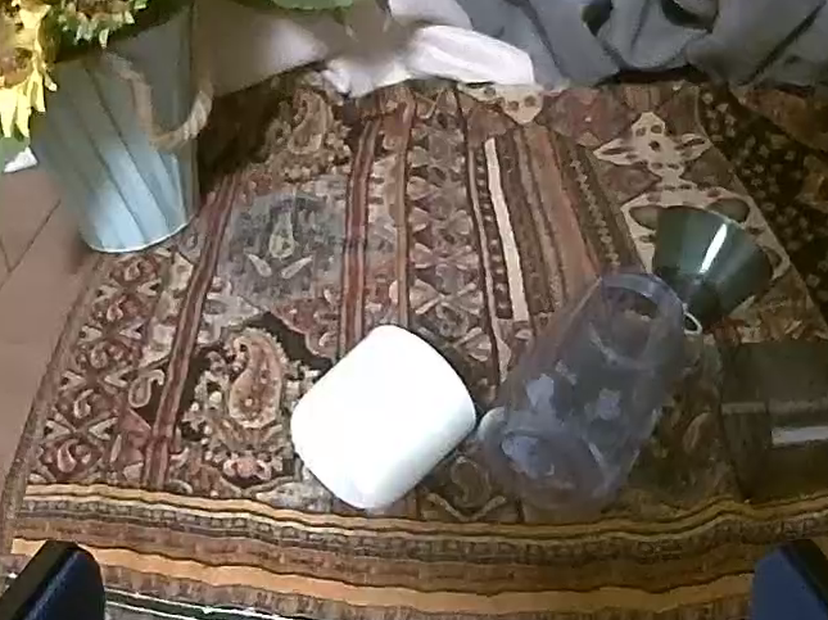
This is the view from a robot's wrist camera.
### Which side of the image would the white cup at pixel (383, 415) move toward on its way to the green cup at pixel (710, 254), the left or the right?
right

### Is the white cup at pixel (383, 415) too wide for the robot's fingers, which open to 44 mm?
Yes.

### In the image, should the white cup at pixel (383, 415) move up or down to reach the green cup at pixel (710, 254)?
up

